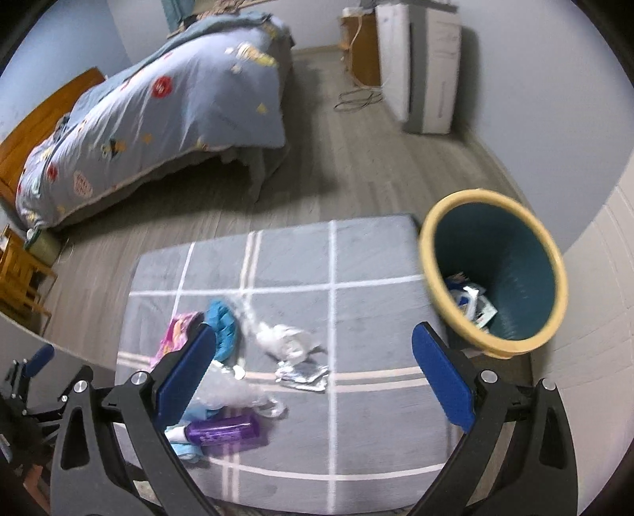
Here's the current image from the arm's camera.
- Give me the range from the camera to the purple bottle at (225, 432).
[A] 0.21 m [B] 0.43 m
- [A] 0.21 m
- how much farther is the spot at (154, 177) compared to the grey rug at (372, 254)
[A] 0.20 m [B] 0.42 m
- [B] 0.42 m
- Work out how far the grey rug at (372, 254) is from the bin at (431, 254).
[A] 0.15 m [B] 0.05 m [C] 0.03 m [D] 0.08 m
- [D] 0.08 m
